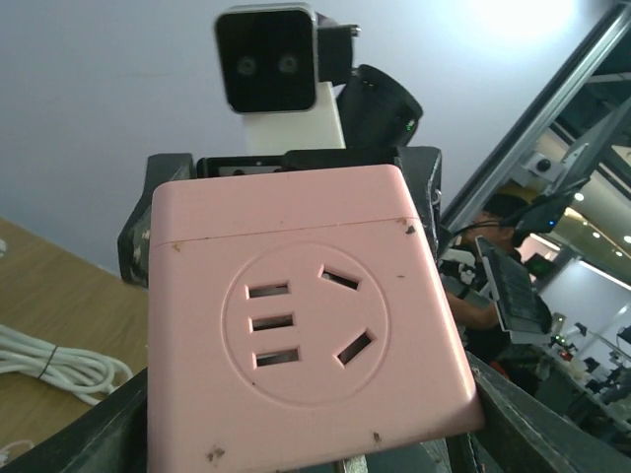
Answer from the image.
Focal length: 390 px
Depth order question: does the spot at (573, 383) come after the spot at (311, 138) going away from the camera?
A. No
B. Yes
B.
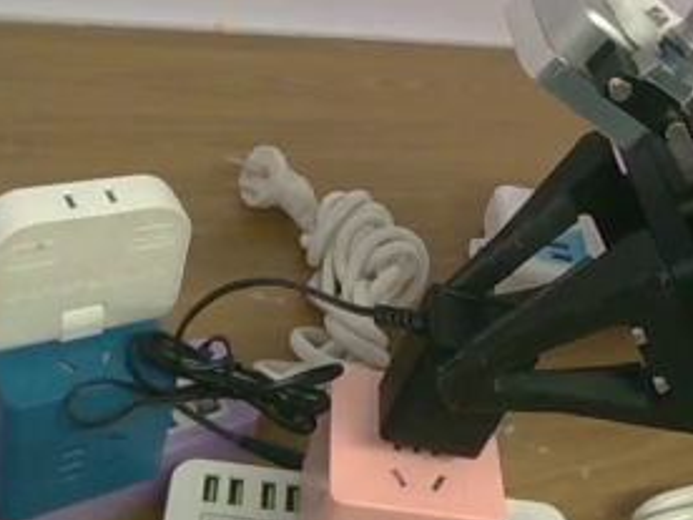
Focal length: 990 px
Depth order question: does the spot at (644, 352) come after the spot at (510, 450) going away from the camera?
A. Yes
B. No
B.
